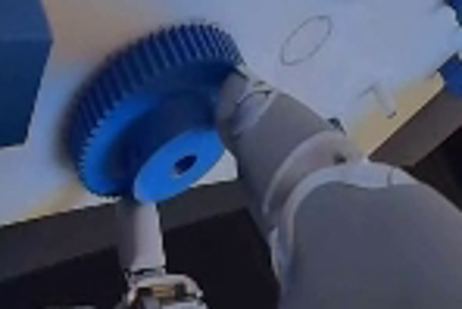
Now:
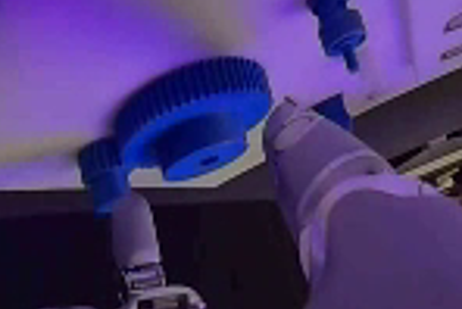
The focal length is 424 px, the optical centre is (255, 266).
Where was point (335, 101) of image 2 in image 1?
[455, 58]
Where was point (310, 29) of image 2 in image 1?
[449, 17]
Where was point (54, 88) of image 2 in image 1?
[319, 88]
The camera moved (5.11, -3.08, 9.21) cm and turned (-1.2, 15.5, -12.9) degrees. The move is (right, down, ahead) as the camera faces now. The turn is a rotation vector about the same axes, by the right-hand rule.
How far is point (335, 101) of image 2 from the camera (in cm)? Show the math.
Match in image 1: (455, 58)
Lens distortion: too large to triangulate
Depth ≈ 21.8 cm
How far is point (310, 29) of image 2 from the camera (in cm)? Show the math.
Match in image 1: (449, 17)
Lens distortion: too large to triangulate
Depth ≈ 13.8 cm
